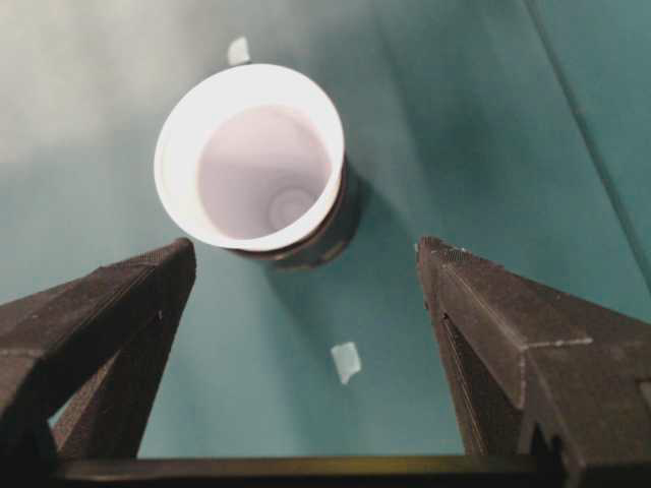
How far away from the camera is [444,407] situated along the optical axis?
0.327 metres

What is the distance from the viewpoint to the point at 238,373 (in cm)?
34.9

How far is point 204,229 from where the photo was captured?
0.896 feet

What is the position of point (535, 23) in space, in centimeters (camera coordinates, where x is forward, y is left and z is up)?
(34.7, -11.3, 12.1)

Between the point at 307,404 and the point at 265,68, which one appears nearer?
the point at 265,68

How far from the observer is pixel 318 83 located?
0.364 m

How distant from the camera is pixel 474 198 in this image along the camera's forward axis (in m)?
0.339

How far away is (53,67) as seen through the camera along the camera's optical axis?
0.398 metres

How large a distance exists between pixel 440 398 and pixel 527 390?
0.819 ft

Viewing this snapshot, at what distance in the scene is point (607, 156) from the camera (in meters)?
0.330

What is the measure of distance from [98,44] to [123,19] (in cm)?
2.1

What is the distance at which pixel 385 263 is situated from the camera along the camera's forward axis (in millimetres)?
343

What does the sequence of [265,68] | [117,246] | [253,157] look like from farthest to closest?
[117,246], [253,157], [265,68]

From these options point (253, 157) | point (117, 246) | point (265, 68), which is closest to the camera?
point (265, 68)

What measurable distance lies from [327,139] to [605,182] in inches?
5.66

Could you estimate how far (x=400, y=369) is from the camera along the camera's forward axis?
1.094 ft

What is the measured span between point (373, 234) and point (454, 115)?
0.248 ft

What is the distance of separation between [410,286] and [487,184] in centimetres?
6.6

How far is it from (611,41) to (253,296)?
0.228 metres

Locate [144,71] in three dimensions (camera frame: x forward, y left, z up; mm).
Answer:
(386, 103, 106)

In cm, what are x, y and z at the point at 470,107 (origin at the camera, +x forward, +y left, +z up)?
(34.7, -7.8, 7.7)

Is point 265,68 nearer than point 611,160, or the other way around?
point 265,68

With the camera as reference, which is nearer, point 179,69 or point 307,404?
point 307,404
